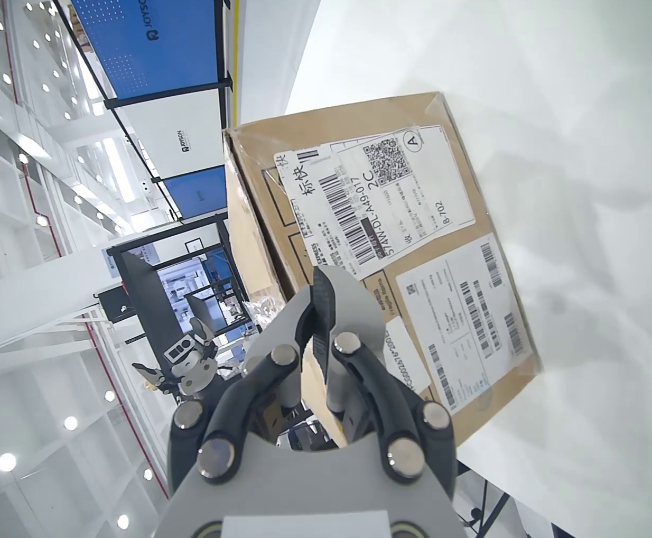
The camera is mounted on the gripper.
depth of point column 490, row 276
184 millimetres

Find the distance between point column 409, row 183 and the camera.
167 millimetres

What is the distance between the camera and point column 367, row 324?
93 millimetres

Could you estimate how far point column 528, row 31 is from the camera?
127 millimetres

